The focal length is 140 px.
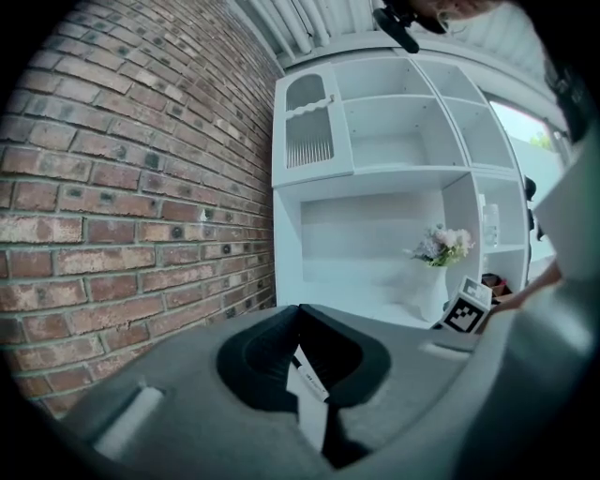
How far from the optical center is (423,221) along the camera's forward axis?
1.790ft

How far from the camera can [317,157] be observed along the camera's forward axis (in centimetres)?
44.7

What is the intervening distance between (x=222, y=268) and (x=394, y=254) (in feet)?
2.427

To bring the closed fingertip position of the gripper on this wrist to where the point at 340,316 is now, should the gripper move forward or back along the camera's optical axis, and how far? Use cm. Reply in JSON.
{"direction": "back", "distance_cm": 2.6}

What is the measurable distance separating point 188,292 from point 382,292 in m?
0.739

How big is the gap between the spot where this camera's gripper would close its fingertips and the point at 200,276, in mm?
402

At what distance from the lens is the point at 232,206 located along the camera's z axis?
19.57 inches

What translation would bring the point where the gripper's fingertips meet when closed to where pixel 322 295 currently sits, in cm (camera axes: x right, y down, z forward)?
(11.0, 24.7, 56.0)

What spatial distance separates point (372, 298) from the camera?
0.578 meters

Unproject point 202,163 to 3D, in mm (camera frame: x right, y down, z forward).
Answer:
(-305, -229, 370)

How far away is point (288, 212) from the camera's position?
2.005 ft

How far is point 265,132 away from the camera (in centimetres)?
67.9

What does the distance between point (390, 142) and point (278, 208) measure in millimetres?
651

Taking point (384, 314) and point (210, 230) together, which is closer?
point (210, 230)

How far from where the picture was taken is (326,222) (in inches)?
29.02

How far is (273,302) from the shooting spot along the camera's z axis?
722 mm

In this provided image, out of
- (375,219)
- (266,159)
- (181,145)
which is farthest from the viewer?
(266,159)

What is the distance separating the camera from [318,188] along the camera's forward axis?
0.543 metres

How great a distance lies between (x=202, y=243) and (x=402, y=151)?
3.046ft

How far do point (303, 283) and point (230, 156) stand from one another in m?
0.678

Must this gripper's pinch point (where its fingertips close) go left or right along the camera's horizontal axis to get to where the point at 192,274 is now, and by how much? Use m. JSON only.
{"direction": "left", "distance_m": 0.313}

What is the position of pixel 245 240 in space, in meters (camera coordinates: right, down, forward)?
(-0.220, 0.020, 0.555)

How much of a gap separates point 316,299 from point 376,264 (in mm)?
347

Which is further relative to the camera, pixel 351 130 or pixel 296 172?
pixel 351 130

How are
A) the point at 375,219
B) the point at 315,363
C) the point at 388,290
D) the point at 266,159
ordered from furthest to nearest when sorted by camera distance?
1. the point at 266,159
2. the point at 375,219
3. the point at 388,290
4. the point at 315,363

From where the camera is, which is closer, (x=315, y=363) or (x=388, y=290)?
(x=315, y=363)

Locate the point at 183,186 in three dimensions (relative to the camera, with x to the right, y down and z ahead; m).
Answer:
(-0.323, -0.139, 0.318)
